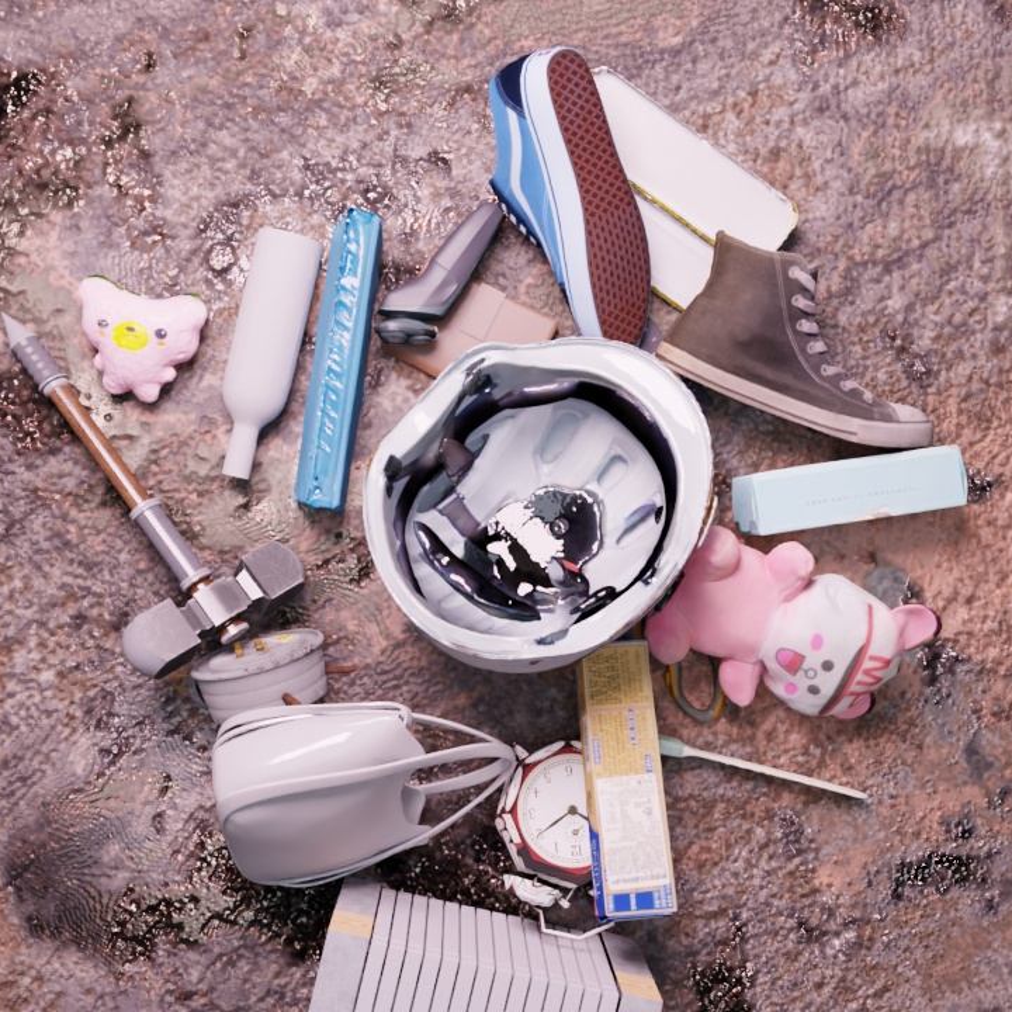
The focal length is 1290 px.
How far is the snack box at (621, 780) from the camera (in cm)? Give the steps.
Edge pixels: (607, 644), (637, 919)
Actual size across the line of sight ≈ 21.2 cm
Apparent size = √((637 - 607)² + (919 - 644)²) = 277 px
Depth = focal length · actual size / apparent size = 1290 · 21.2 / 277 = 98.7 cm
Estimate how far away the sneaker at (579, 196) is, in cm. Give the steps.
Edge pixels: (529, 53), (627, 343)
Actual size across the line of sight ≈ 24.4 cm
Apparent size = √((627 - 529)² + (343 - 53)²) = 306 px
Depth = focal length · actual size / apparent size = 1290 · 24.4 / 306 = 102.9 cm
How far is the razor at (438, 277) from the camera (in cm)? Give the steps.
Edge pixels: (502, 210), (377, 335)
Actual size across the line of sight ≈ 14.1 cm
Apparent size = √((502 - 377)² + (335 - 210)²) = 177 px
Depth = focal length · actual size / apparent size = 1290 · 14.1 / 177 = 102.8 cm
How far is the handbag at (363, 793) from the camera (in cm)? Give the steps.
Edge pixels: (210, 770), (521, 757)
Actual size across the line of sight ≈ 23.8 cm
Apparent size = √((521 - 210)² + (770 - 757)²) = 311 px
Depth = focal length · actual size / apparent size = 1290 · 23.8 / 311 = 98.7 cm
